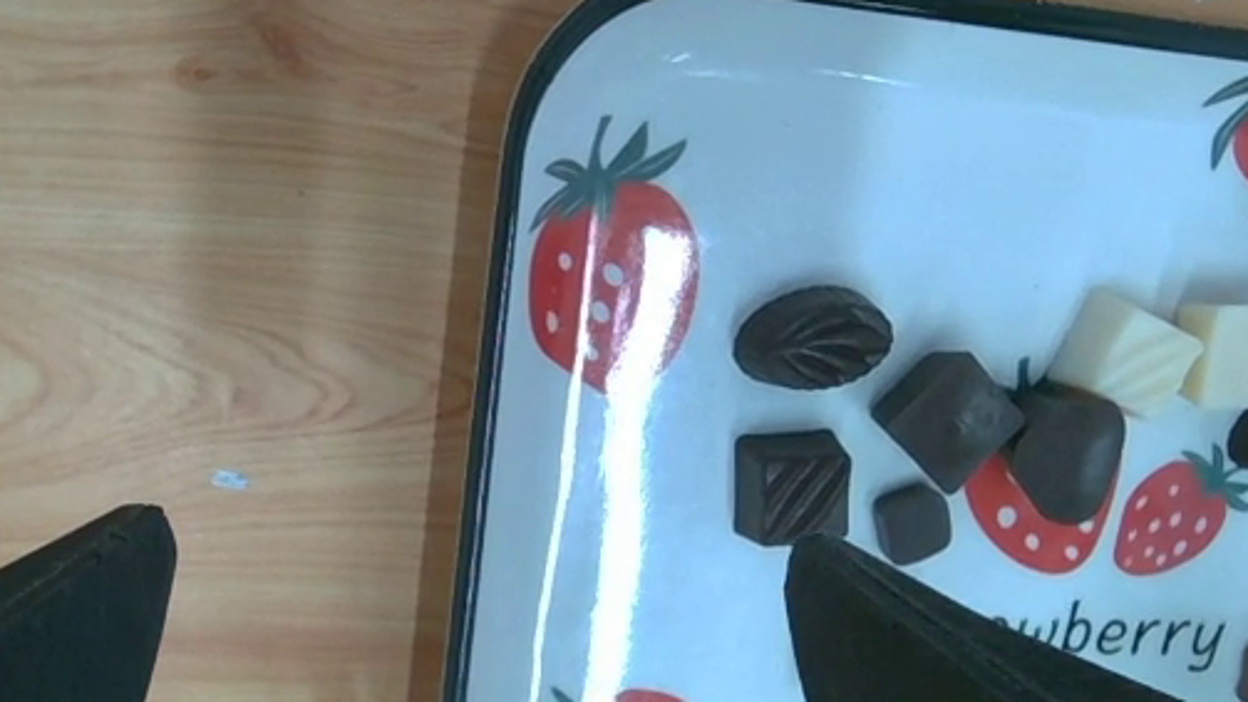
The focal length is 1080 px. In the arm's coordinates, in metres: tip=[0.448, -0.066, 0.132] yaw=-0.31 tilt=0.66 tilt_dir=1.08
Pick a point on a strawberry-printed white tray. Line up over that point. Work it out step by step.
Strawberry-printed white tray: pixel (968, 152)
Where the gripper would land: (414, 381)
Gap right in the image ≈ 0.134 m
Gap up in the image ≈ 0.058 m
Image right, in the arm's axes = (cos(yaw), sin(yaw)) = (cos(-0.31), sin(-0.31)) = (0.952, -0.305)
Image up, in the arm's axes = (-sin(yaw), cos(yaw)) = (0.305, 0.952)
Move = gap right × image right + gap up × image up = 0.134 × (0.952, -0.305) + 0.058 × (0.305, 0.952) = (0.145, 0.014) m
New position = tip + move = (0.448, -0.066) + (0.145, 0.014) = (0.593, -0.052) m
Distance to move = √(0.145² + 0.014²) = 0.146 m
Lined up to begin with (within 0.02 m)? 0.146 ≥ 0.02, so no
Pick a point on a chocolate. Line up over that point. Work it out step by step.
Chocolate: pixel (815, 336)
Where the gripper would land: (414, 381)
Gap right in the image ≈ 0.094 m
Gap up in the image ≈ 0.013 m
Image right, in the arm's axes = (cos(yaw), sin(yaw)) = (cos(-0.31), sin(-0.31)) = (0.952, -0.305)
Image up, in the arm's axes = (-sin(yaw), cos(yaw)) = (0.305, 0.952)
Move = gap right × image right + gap up × image up = 0.094 × (0.952, -0.305) + 0.013 × (0.305, 0.952) = (0.093, -0.016) m
New position = tip + move = (0.448, -0.066) + (0.093, -0.016) = (0.541, -0.082) m
Distance to move = √(0.093² + (-0.016)²) = 0.094 m
Lined up to begin with (within 0.02 m)? 0.094 ≥ 0.02, so no
